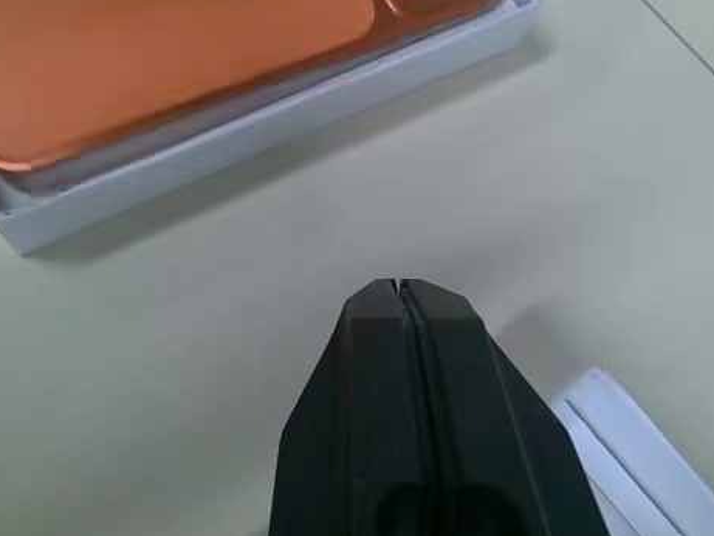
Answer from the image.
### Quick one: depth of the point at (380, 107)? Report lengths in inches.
About 7.7 in.

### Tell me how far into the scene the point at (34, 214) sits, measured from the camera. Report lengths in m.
Looks like 0.150 m.

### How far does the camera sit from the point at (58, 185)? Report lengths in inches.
Looks like 6.1 in.

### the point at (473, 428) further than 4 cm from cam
yes

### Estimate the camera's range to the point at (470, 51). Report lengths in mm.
203 mm.

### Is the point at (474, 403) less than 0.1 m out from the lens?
yes

